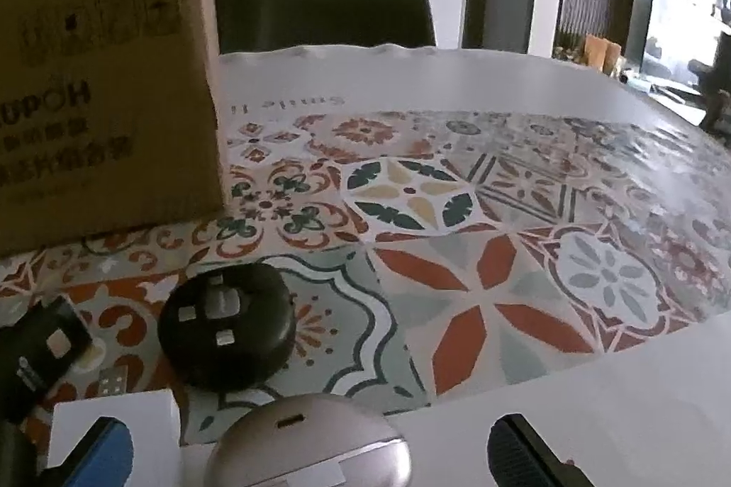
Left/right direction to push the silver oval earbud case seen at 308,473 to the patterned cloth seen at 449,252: right.
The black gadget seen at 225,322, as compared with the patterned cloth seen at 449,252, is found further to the left in the image.
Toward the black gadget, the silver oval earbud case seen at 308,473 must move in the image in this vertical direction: up.
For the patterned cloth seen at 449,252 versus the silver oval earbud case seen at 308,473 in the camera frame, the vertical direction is up.
